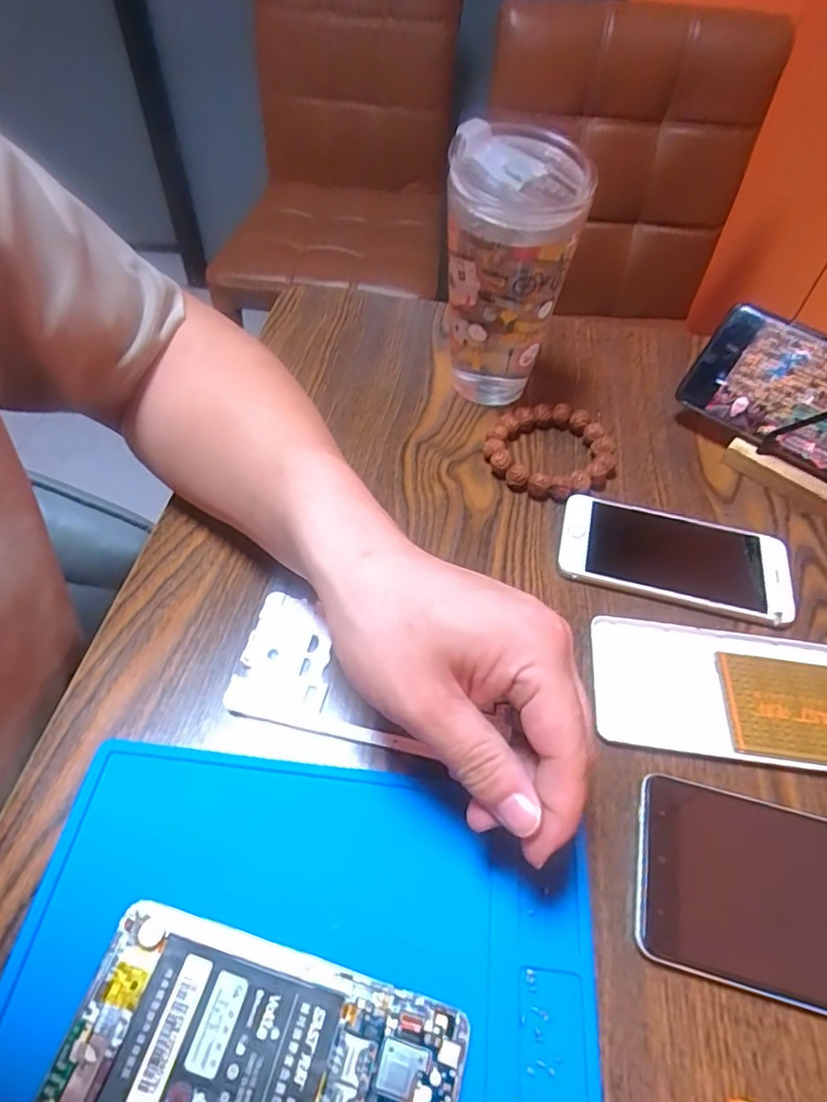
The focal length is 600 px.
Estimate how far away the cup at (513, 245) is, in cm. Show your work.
Edges: (502, 120), (502, 407)
Real size across the line of sight ~ 19.6 cm
Apparent size = 407 - 120 = 287 px
Depth = focal length * real size / apparent size = 600 * 19.6 / 287 = 41.0 cm
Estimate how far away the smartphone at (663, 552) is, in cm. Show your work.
Edges: (560, 533), (793, 587)
Real size across the line of sight ~ 14.7 cm
Apparent size = sqrt((793 - 560)**2 + (587 - 533)**2) = 239 px
Depth = focal length * real size / apparent size = 600 * 14.7 / 239 = 36.9 cm
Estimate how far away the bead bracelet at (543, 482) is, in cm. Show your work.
Edges: (482, 451), (615, 451)
Real size across the line of sight ~ 9.1 cm
Apparent size = 615 - 482 = 133 px
Depth = focal length * real size / apparent size = 600 * 9.1 / 133 = 41.1 cm
